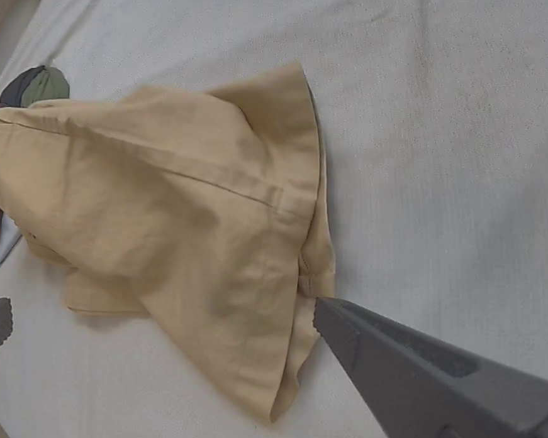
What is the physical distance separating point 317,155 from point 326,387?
132 mm

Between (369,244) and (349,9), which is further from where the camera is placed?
(349,9)

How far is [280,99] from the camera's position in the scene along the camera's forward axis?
18.8 cm

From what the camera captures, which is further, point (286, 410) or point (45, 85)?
point (45, 85)

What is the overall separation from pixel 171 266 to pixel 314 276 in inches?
3.50

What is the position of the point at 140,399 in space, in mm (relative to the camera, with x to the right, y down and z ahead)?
(-93, 147, 234)

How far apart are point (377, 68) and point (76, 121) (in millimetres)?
219

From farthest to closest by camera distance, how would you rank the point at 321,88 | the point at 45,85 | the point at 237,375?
the point at 45,85
the point at 321,88
the point at 237,375

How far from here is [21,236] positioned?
38.5 cm

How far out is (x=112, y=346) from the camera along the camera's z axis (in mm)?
260

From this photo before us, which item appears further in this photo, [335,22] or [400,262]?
[335,22]

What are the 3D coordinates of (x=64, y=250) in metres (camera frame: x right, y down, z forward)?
(-0.166, 0.033, 0.231)

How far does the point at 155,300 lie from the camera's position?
224 millimetres

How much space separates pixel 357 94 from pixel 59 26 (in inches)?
28.48

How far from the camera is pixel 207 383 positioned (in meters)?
0.219

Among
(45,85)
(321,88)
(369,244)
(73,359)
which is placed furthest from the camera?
(45,85)

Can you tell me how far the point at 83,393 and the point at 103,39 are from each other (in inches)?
19.93

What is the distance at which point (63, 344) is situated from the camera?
0.934 feet

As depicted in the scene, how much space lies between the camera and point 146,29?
1.212 feet

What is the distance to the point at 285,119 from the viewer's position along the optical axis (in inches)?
7.57

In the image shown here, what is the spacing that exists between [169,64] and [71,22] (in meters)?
0.436

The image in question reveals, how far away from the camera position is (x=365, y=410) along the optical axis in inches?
6.95

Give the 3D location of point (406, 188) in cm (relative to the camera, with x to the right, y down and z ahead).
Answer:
(7.9, -1.5, 19.7)
